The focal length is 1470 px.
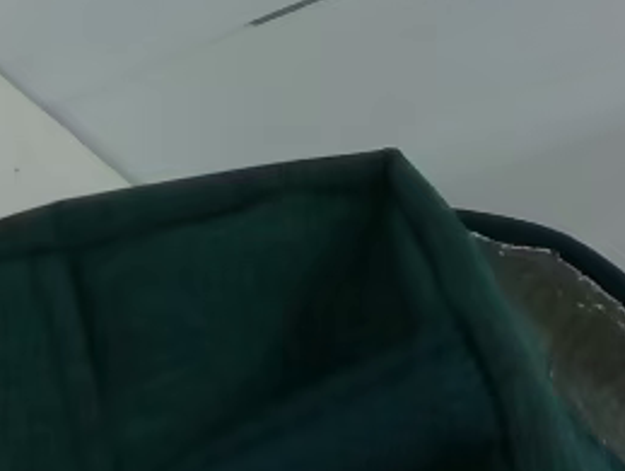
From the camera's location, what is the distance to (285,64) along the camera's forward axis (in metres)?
0.665

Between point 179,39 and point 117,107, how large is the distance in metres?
0.060

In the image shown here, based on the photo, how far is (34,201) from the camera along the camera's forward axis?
0.586 m

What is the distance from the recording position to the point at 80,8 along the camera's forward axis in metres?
0.561

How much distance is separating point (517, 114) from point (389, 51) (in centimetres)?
14.7

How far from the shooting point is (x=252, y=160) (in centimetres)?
76.3

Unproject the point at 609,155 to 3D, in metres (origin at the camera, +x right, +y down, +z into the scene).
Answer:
(0.182, -0.050, 0.926)

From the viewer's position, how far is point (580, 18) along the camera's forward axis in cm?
71.8

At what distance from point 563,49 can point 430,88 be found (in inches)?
2.72

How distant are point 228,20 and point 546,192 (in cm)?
40.1

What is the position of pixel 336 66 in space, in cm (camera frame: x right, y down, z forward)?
(1.1, -7.9, 68.4)

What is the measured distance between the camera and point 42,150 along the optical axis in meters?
0.616

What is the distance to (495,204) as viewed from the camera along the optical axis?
0.953 meters

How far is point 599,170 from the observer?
94.6 centimetres

